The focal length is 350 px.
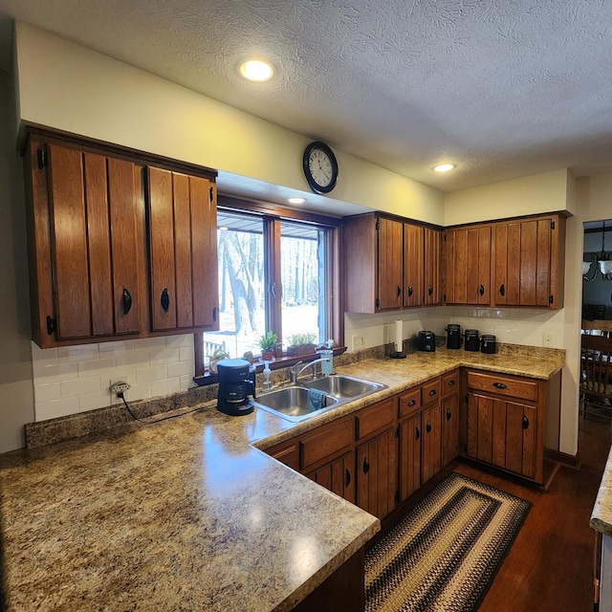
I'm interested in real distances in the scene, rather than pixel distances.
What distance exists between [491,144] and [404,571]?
265 centimetres

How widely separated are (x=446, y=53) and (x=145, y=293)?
1.58 meters

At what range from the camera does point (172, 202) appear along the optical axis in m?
1.58

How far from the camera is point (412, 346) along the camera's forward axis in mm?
3566

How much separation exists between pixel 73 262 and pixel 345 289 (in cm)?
201

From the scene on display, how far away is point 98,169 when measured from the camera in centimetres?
138

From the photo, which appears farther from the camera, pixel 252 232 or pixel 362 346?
pixel 362 346

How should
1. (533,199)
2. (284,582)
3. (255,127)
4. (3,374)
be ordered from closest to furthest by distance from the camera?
(284,582), (3,374), (255,127), (533,199)

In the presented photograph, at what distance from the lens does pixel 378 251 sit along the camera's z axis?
2.74m

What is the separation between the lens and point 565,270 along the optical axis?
120 inches

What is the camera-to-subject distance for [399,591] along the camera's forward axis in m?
1.80

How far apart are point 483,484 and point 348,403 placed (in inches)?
64.5

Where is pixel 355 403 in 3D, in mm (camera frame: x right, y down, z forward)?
(286, 564, 2016)

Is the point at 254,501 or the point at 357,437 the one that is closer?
the point at 254,501

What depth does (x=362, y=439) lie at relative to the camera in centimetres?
209

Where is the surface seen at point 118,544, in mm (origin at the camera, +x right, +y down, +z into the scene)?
(-501, 637, 925)

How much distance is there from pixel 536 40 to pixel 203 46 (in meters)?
1.26

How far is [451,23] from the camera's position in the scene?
1.21 metres

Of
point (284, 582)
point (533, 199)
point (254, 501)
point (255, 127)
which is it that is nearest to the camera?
point (284, 582)

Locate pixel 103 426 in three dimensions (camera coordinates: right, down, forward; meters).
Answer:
(-0.95, 0.57, 1.63)

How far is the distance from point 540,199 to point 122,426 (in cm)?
342

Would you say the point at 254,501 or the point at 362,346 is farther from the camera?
the point at 362,346

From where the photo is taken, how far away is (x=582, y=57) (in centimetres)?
140
